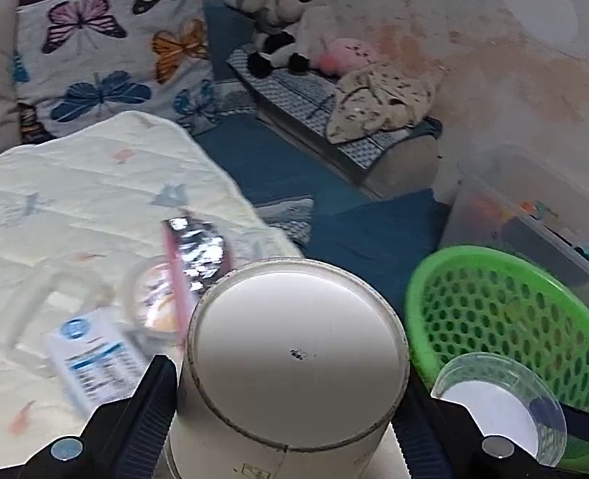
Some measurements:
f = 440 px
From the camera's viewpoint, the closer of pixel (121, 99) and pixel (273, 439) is pixel (273, 439).
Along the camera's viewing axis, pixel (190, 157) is 0.499 metres out.
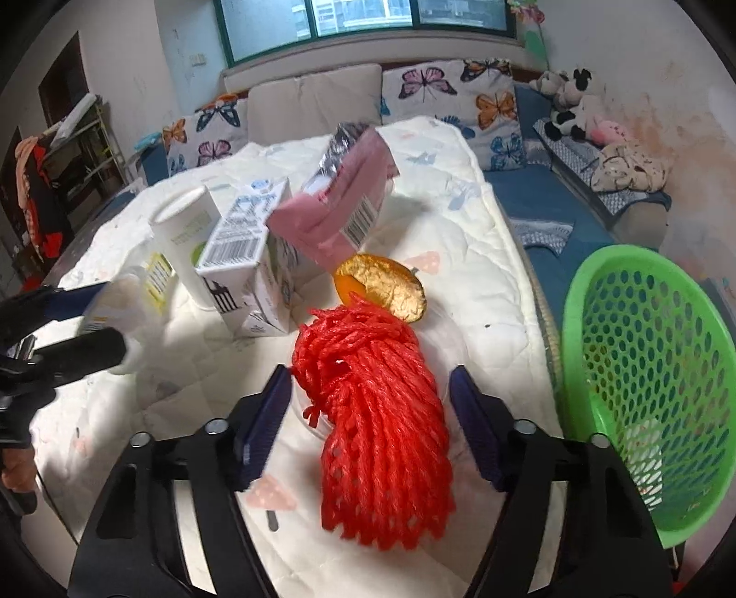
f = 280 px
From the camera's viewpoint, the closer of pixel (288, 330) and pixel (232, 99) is pixel (288, 330).
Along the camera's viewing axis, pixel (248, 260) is 0.134 metres out.
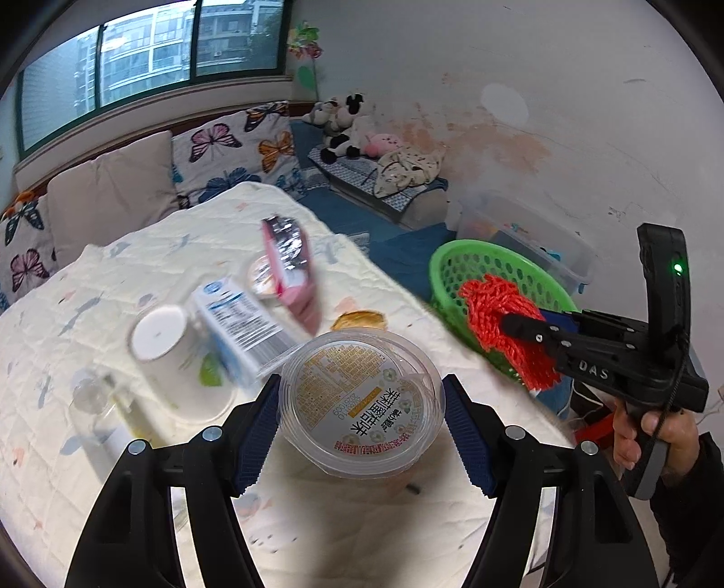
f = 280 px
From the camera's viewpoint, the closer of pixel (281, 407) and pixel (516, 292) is pixel (281, 407).
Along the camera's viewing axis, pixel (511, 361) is 0.194 metres out.
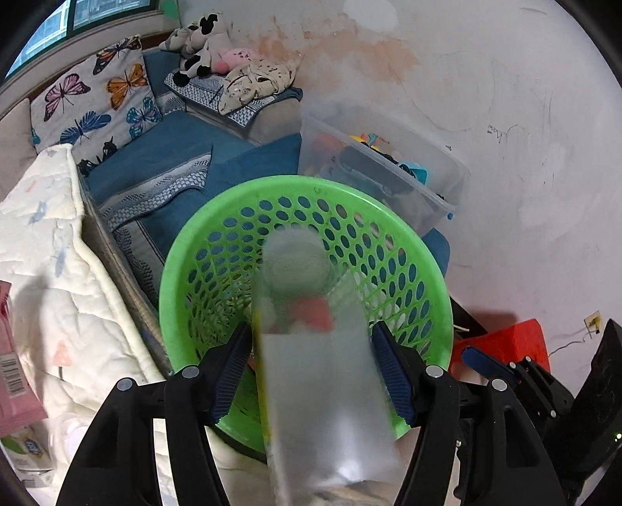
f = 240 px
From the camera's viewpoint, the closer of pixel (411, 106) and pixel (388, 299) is pixel (388, 299).
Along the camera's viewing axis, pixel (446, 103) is 0.492 metres out.
